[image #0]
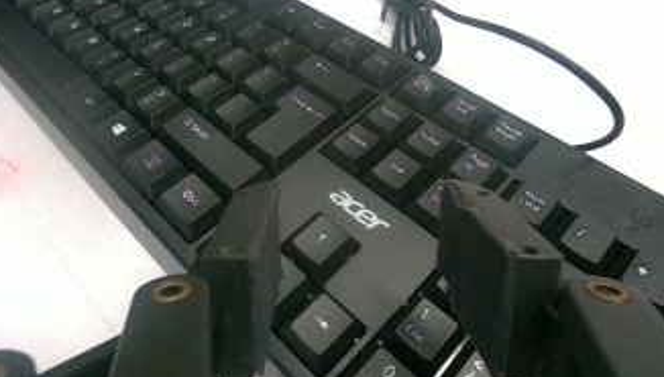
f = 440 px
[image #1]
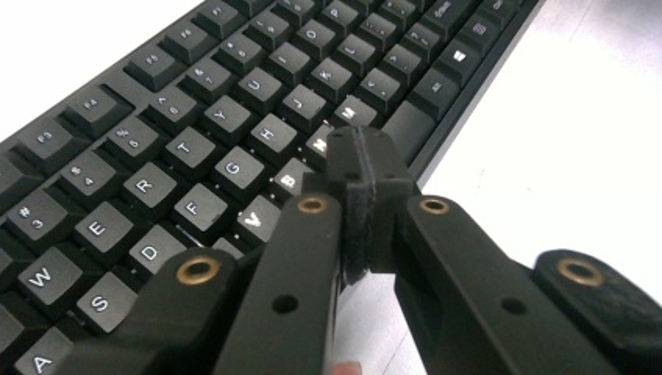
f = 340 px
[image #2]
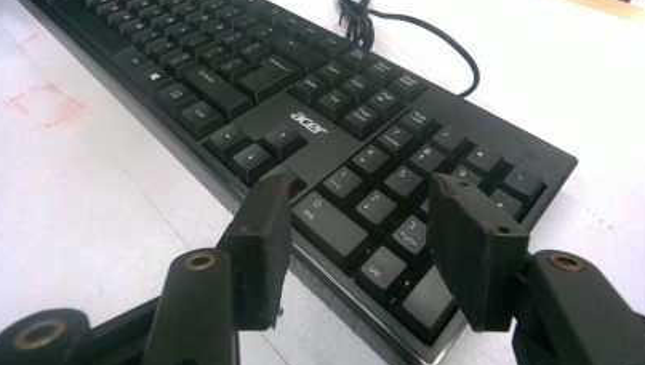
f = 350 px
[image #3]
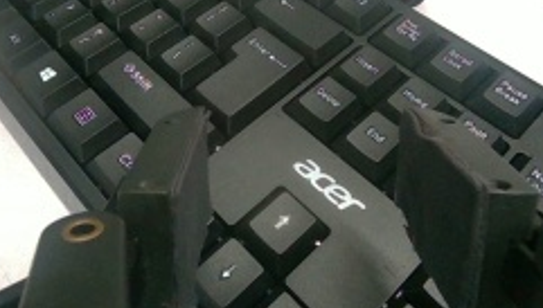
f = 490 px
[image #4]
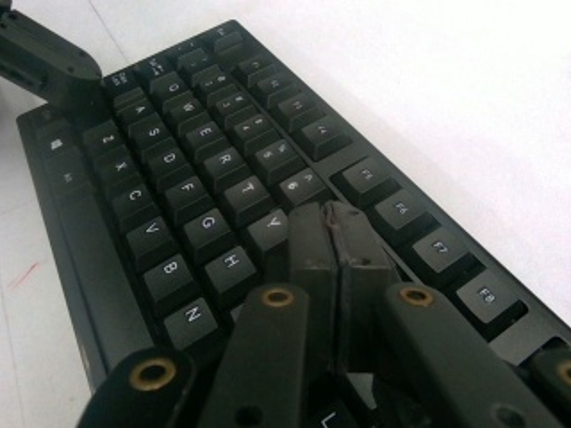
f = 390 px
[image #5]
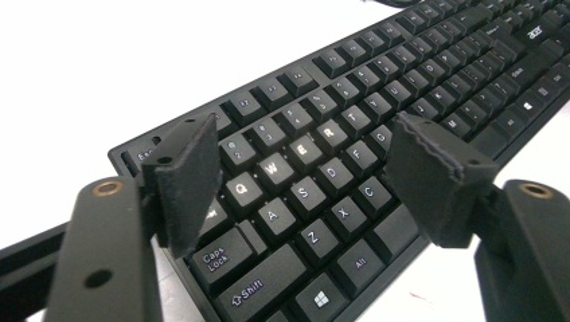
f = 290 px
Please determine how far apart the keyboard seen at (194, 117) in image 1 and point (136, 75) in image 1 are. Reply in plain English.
It comes to 33 mm.
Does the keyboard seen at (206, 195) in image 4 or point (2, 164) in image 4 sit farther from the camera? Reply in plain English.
Point (2, 164) in image 4.
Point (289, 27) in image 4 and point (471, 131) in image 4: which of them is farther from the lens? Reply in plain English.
Point (289, 27) in image 4 is farther.
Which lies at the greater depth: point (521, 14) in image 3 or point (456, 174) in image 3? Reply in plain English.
Farther: point (521, 14) in image 3
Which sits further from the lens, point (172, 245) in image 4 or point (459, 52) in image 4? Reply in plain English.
Point (459, 52) in image 4 is further.
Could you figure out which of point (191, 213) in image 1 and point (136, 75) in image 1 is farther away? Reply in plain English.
Point (136, 75) in image 1 lies farther out.
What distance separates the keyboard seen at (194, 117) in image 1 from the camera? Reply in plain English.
The depth is 131 mm.
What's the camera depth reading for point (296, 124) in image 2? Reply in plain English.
About 183 mm from the camera.
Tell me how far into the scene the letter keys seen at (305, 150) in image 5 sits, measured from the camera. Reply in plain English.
About 149 mm.
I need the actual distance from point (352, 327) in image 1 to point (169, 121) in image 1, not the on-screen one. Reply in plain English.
My estimate is 101 mm.
